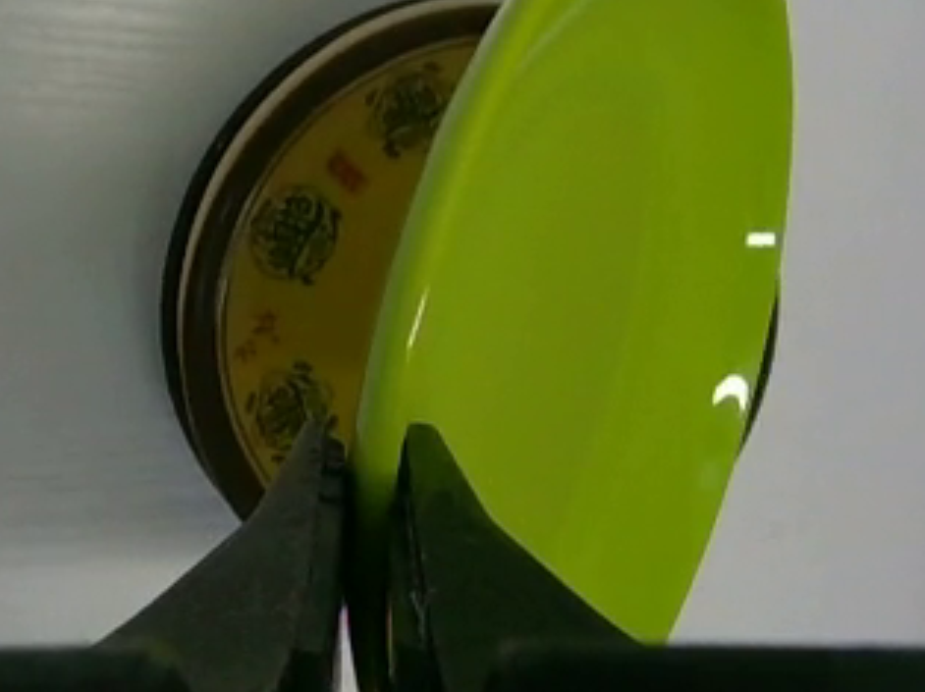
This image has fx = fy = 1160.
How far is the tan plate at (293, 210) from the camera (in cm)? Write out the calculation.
True size ≈ 10.7 cm
Opposite edges: (212, 479), (371, 14)
Size in the image = sqrt((371 - 212)^2 + (479 - 14)^2) = 491 px
Distance from the camera = focal length * true size / size in the image = 1160 * 10.7 / 491 = 25.3 cm
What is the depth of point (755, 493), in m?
0.34
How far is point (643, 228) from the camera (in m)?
0.22
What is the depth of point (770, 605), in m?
0.35
